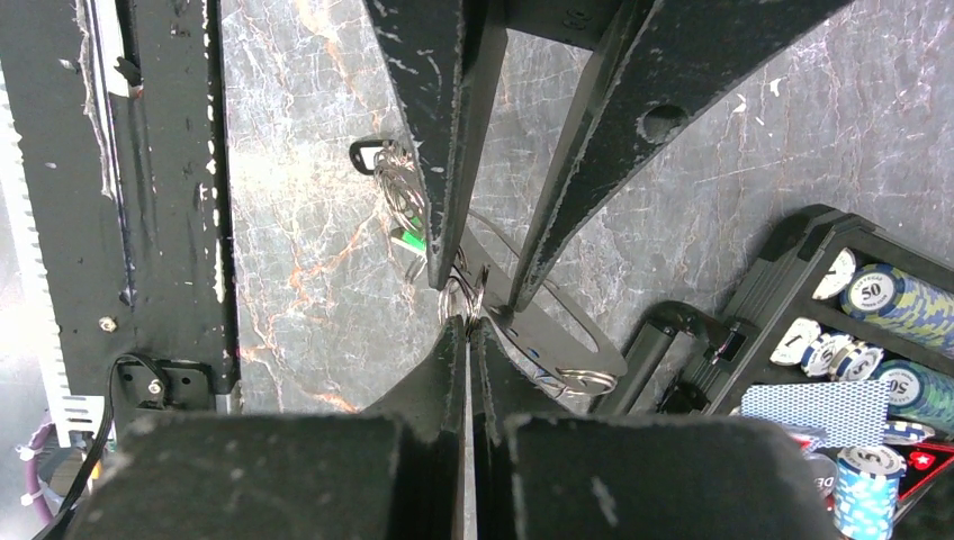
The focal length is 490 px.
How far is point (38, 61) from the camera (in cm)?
27.9
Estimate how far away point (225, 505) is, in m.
0.030
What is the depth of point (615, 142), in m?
0.093
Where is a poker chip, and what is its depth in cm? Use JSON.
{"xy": [833, 342], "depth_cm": 33.9}
